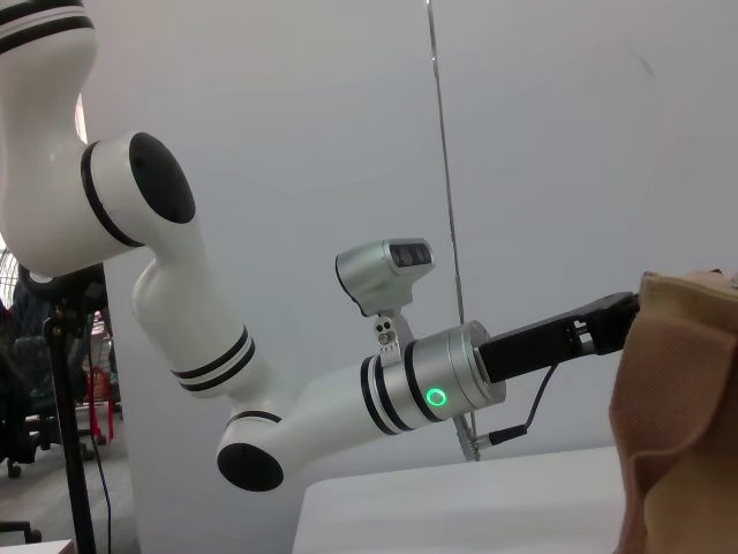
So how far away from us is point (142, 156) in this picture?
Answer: Looking through the camera, point (142, 156) is about 17.3 inches away.
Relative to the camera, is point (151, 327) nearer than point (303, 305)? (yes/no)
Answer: yes
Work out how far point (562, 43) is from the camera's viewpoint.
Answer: Point (562, 43) sits 31.0 inches from the camera.
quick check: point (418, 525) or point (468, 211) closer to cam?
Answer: When point (418, 525) and point (468, 211) are compared by distance to the camera, the closer is point (418, 525).
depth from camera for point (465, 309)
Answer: The z-distance from the camera to point (465, 309) is 31.4 inches.
